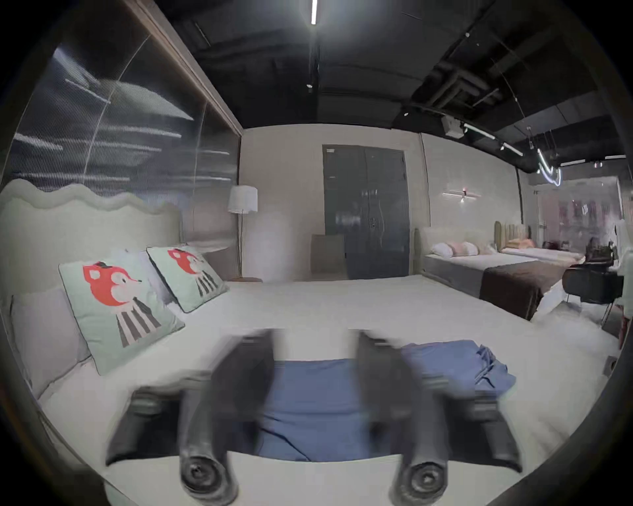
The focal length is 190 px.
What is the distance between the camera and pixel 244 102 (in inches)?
102.72

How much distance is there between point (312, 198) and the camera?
9.231ft

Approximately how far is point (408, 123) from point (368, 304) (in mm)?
3660

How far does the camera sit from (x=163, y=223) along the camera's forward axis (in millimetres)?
1066

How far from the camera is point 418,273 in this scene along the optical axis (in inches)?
111.54

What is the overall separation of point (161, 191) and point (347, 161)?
2.606m

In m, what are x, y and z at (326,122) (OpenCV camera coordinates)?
(0.161, -2.203, 2.686)

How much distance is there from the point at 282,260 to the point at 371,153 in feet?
7.561

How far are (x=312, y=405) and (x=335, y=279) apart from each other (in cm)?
147.8

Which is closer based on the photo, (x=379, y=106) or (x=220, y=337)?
(x=220, y=337)

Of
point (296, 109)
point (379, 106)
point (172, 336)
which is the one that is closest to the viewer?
point (172, 336)

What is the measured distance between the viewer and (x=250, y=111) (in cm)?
263.8

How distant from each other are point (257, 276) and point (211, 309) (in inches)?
80.89

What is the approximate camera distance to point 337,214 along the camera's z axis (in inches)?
112.46

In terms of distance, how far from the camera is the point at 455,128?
256.7 cm

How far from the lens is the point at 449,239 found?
2.693 m

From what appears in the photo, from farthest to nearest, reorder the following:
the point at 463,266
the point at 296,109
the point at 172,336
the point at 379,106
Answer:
the point at 296,109 → the point at 379,106 → the point at 463,266 → the point at 172,336

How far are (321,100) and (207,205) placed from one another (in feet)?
6.935

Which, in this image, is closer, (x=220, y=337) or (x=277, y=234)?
(x=220, y=337)

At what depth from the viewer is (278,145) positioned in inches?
106.80

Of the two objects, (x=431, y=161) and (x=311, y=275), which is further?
(x=431, y=161)

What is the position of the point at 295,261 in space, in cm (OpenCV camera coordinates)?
(-32.9, 13.0, 285.6)

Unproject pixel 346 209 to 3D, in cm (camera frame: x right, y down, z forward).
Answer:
(46.8, -67.1, 285.8)
